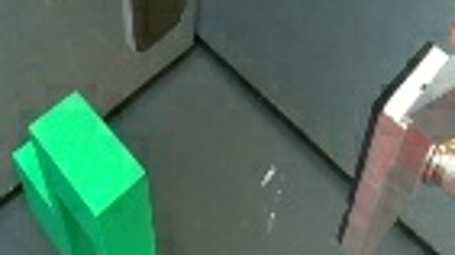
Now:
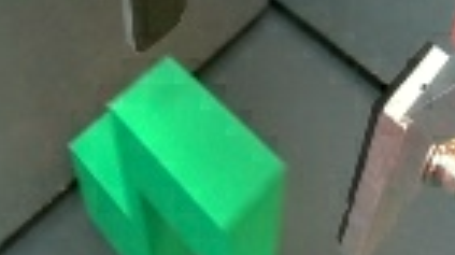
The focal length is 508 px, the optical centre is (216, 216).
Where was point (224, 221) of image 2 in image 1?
[98, 210]
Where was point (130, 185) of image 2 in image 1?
[49, 186]
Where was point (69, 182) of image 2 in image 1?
[15, 185]
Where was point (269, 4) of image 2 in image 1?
[195, 42]
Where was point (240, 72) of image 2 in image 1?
[167, 100]
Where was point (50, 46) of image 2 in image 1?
[3, 76]
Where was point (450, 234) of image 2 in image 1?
[320, 236]
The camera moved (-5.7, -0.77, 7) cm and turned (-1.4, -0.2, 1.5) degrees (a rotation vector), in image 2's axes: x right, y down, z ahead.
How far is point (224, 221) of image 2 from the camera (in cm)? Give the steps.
In image 1: (98, 210)
Lens distortion: small
Without the rotation = (98, 210) rotated by (1.4, 0.2, -1.5) degrees = (100, 201)
Disparity in x = 100 - 224 = -124 px
Pixels from centre = 100 - 216 = -116 px
Depth = (focal length * move right - pixels from centre * move ahead) / disparity = (508 * (-5.7) - (-116) * 7) / (-124) = (-2895.6 - (-812)) / (-124) = -2083.6 / (-124) = 16.8 cm
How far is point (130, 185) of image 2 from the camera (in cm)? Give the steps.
In image 1: (49, 186)
Lens distortion: small, but non-square pixels can throw off triangulation
Depth ≈ 21.5 cm
